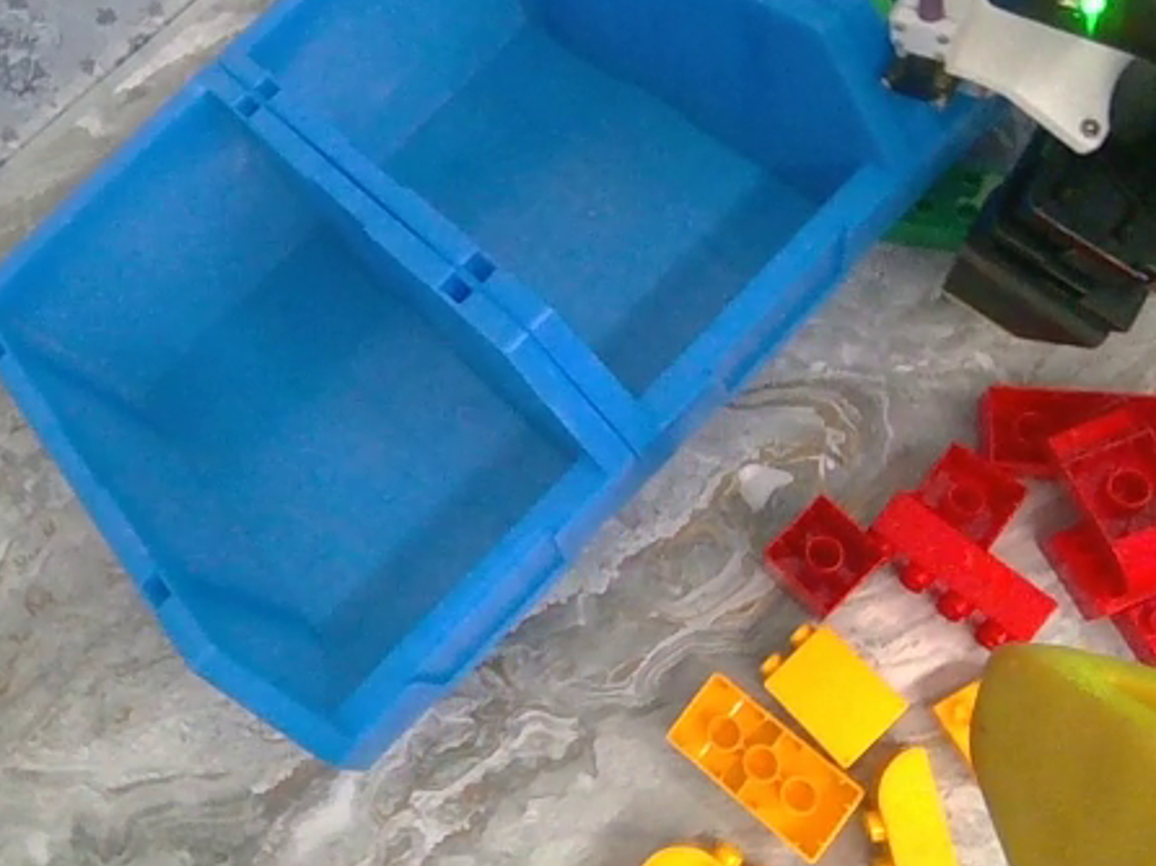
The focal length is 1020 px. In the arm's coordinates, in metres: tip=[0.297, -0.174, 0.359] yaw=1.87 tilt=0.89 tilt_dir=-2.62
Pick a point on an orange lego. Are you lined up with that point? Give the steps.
Orange lego: pixel (729, 737)
Going straight down, the gripper lands at: (683, 759)
Offset right in the image ≈ 0.017 m
Offset up in the image ≈ 0.007 m
Image right, in the arm's axes = (cos(yaw), sin(yaw)) = (cos(1.87), sin(1.87)) = (-0.295, 0.956)
Image up, in the arm's axes = (-sin(yaw), cos(yaw)) = (-0.956, -0.295)
Move = offset right * image right + offset up * image up = 0.017 * (-0.295, 0.956) + 0.007 * (-0.956, -0.295) = (-0.012, 0.014) m
Goal = tip + move = (0.297, -0.174) + (-0.012, 0.014) = (0.285, -0.160) m
Length of the move = sqrt((-0.012)^2 + 0.014^2) = 0.018 m
Lined up (within 0.02 m)? 0.018 < 0.02, so yes
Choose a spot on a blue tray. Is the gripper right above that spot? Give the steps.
Blue tray: pixel (579, 270)
Going straight down, the gripper lands at: (683, 759)
Offset right in the image ≈ -0.030 m
Offset up in the image ≈ 0.207 m
Image right, in the arm's axes = (cos(yaw), sin(yaw)) = (cos(1.87), sin(1.87)) = (-0.295, 0.956)
Image up, in the arm's axes = (-sin(yaw), cos(yaw)) = (-0.956, -0.295)
Move = offset right * image right + offset up * image up = -0.030 * (-0.295, 0.956) + 0.207 * (-0.956, -0.295) = (-0.189, -0.090) m
Goal = tip + move = (0.297, -0.174) + (-0.189, -0.090) = (0.108, -0.264) m
Length of the move = sqrt((-0.189)^2 + (-0.090)^2) = 0.209 m
Lined up (within 0.02 m)? 0.209 >= 0.02, so no
